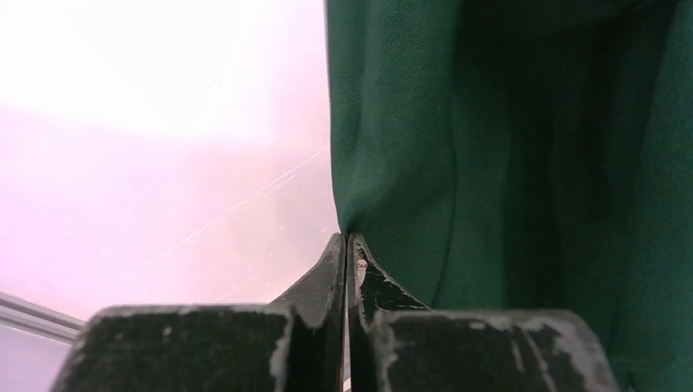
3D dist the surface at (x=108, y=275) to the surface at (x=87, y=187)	18 centimeters.
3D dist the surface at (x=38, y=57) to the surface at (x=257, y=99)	22 centimeters.
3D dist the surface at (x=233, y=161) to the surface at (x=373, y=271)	43 centimeters.
